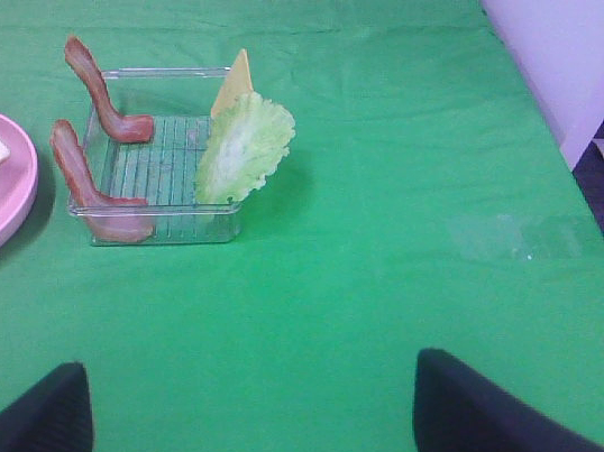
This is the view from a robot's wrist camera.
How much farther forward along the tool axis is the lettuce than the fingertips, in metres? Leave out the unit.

0.353

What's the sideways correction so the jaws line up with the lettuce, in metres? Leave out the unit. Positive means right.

0.014

